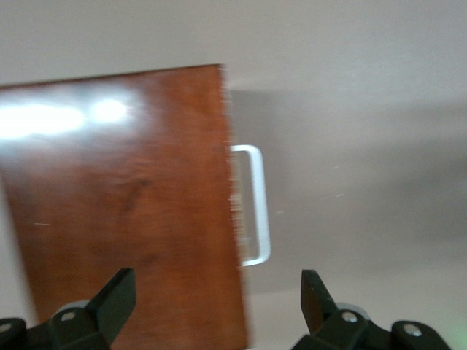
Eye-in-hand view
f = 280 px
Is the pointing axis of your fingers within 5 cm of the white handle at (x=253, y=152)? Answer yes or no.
No
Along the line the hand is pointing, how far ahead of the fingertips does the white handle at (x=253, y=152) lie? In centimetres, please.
37.0 cm
